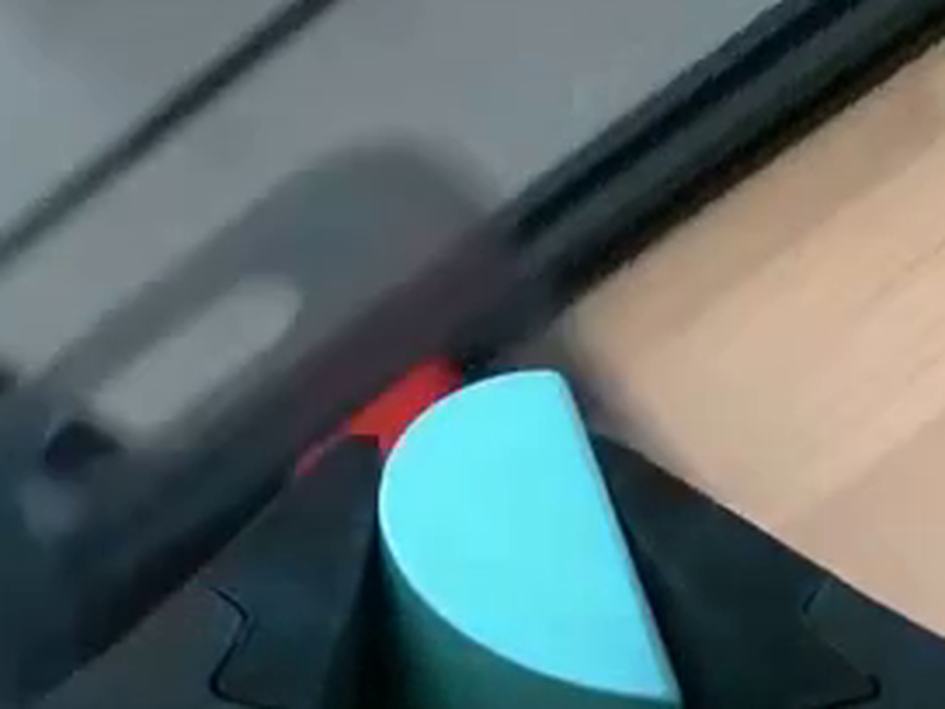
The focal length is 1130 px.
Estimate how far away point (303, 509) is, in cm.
8.9
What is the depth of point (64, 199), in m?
1.669
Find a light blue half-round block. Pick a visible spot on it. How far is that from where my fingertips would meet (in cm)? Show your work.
Where the fingertips would meet: at (464, 503), depth ≈ 11.0 cm
Light blue half-round block: at (522, 582), depth ≈ 8.2 cm
Ahead = object depth − fingertip depth = 8.2 − 11.0 = -2.8 cm
Right of the fingertips ≈ 0.2 cm
Down from the fingertips ≈ 0.1 cm
Straight-line distance = √(ahead² + right² + down²) = √((-2.8)² + 0.2² + 0.1²) = 2.8 cm
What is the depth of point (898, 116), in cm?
23.5
